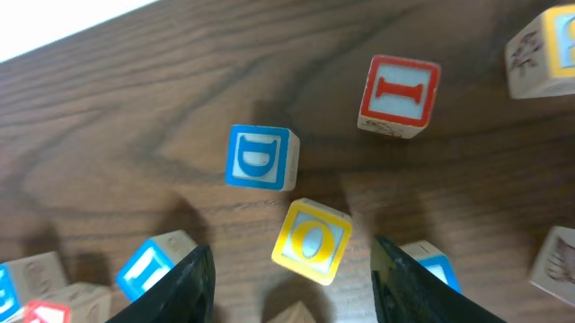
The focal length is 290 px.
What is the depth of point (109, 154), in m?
0.197
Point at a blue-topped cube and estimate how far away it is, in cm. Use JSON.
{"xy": [264, 146], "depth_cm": 14.1}
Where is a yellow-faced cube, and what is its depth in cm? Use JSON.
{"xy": [316, 229], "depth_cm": 13.1}
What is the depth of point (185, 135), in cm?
18.5
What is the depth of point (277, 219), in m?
0.167
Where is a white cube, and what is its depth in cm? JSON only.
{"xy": [540, 49], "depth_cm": 12.2}
